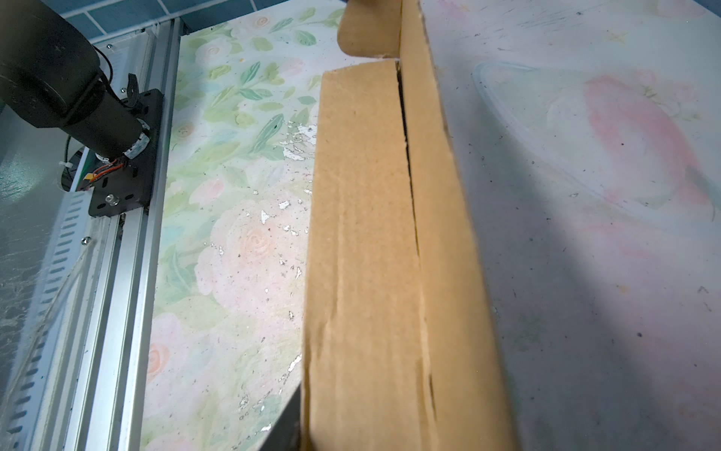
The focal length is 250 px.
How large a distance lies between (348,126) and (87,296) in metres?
0.347

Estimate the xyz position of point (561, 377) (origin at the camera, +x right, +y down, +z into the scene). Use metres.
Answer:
(0.143, 0.097, 0.187)

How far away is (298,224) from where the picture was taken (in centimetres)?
26.8

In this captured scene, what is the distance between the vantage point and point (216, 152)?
32.7 cm

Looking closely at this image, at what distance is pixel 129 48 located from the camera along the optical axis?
45.5 cm

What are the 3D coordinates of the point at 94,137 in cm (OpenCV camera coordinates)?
(-31.4, -10.7, 29.2)

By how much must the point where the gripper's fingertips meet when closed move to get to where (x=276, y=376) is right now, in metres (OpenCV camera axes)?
(-0.075, 0.060, 0.118)

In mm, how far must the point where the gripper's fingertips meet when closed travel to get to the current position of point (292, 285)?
163

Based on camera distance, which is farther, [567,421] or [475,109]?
[475,109]

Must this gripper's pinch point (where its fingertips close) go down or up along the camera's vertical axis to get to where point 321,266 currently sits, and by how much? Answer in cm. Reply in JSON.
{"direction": "up", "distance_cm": 4.2}

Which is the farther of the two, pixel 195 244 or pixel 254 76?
pixel 254 76

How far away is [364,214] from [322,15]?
19.03 inches

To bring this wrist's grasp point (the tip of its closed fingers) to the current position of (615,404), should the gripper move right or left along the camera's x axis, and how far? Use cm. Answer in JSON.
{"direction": "right", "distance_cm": 17.5}

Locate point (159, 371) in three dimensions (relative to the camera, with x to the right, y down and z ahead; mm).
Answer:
(-188, 114, 228)

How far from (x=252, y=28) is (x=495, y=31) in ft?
1.277

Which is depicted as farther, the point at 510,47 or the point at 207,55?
the point at 207,55

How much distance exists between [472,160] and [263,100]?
11.45 inches

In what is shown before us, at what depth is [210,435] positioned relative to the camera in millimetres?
202

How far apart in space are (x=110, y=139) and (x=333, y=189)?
0.376 metres

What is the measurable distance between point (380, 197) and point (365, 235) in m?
0.014

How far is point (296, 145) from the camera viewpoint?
1.026 feet

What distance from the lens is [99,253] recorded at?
28.6 cm

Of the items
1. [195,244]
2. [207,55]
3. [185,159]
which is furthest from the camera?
[207,55]

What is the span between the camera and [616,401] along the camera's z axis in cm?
17.7

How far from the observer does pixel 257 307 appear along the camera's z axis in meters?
0.238

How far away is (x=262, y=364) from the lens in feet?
0.713

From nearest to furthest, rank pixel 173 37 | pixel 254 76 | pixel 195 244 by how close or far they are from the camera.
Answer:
1. pixel 195 244
2. pixel 254 76
3. pixel 173 37
